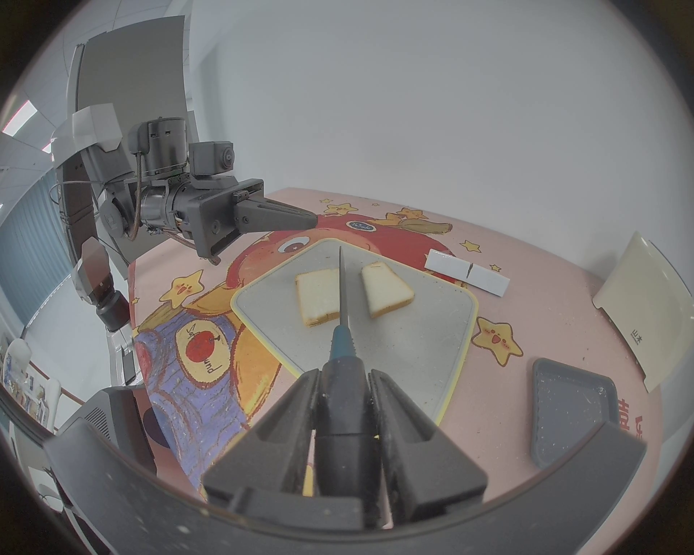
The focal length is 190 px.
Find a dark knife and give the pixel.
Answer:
[341, 350]

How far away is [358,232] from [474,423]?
324 millimetres

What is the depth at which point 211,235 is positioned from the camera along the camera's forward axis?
12.8 centimetres

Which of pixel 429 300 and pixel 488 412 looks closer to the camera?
pixel 488 412

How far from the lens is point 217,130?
0.715m

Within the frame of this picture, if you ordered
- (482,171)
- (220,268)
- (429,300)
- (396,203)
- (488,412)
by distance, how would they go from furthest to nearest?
(396,203), (482,171), (220,268), (429,300), (488,412)

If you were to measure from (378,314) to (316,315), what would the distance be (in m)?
0.064

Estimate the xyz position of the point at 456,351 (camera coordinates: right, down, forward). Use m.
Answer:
(0.107, 0.071, 0.158)

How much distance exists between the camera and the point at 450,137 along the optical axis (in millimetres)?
313

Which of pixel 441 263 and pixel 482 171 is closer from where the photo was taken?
pixel 441 263

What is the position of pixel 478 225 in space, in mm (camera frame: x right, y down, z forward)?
(314, -124, 379)

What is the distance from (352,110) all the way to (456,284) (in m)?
0.493

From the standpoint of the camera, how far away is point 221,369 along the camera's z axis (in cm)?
14.9

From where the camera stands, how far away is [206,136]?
0.800 metres

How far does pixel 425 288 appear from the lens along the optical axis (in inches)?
8.78

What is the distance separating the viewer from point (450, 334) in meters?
0.172

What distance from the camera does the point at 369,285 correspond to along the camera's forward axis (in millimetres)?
220

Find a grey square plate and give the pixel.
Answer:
(572,412)

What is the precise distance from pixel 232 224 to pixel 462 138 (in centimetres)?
45.5
